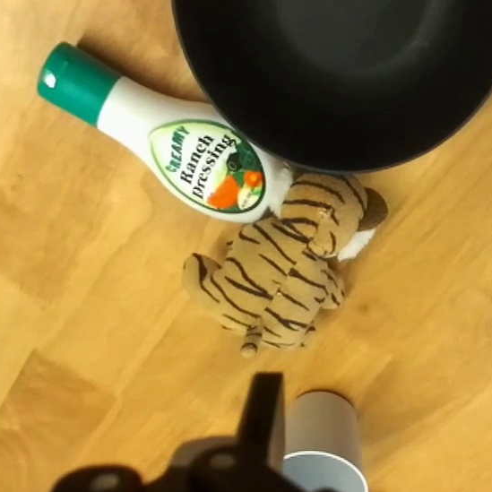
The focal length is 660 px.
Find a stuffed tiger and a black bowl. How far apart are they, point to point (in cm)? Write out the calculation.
Stuffed tiger: pixel (263, 289), depth ~ 38.9 cm
Black bowl: pixel (347, 79), depth ~ 39.2 cm
Offset in the image plane ~ 13.5 cm
Depth offset = 39.2 - 38.9 = 0.3 cm
Distance = sqrt(offset in the image plane**2 + depth offset**2) = sqrt(13.5**2 + 0.3**2) = 13.5 cm
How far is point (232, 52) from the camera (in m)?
0.364
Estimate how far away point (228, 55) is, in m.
0.361
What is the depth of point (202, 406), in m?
0.548
